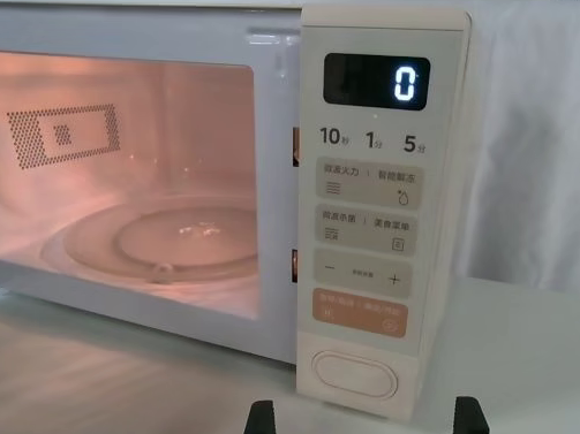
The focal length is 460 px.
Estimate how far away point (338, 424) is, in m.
0.31
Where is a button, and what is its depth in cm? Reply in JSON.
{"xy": [358, 374], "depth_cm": 29.1}
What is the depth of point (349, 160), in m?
0.24
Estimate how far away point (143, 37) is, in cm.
24.9
